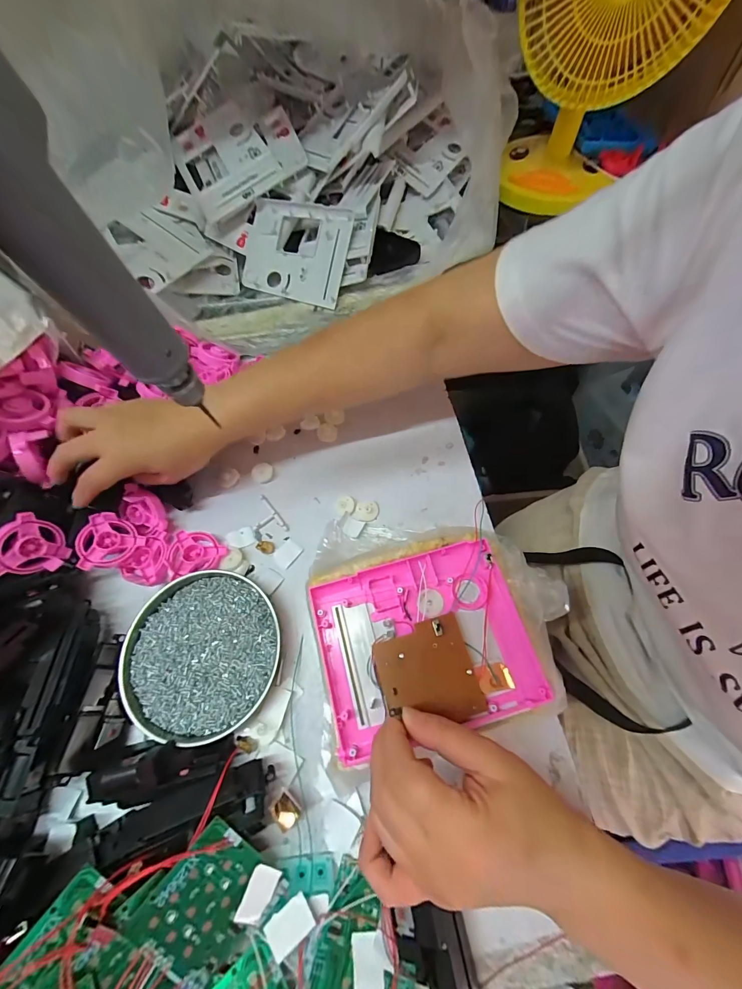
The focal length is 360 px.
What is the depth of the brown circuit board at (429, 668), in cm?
28.4
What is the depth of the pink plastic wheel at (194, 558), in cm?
35.6
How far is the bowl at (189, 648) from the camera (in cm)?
31.6
